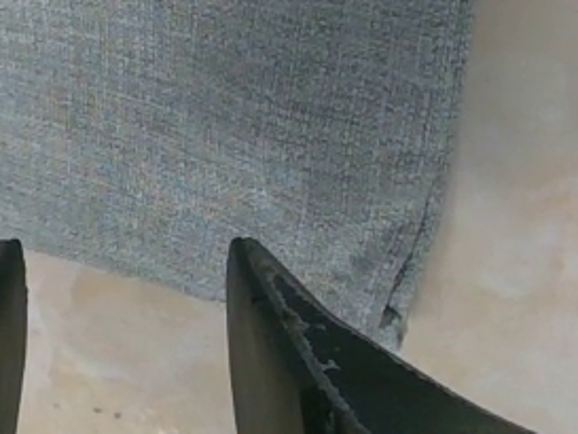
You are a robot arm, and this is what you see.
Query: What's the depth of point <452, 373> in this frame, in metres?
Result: about 0.185 metres
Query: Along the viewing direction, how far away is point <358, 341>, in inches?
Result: about 4.1 inches
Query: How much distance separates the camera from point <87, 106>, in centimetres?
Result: about 17.7 centimetres
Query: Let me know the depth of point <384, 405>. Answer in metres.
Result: about 0.086 metres
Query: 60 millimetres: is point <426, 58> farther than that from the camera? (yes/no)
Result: yes
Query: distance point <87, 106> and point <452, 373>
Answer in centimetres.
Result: about 8.7 centimetres
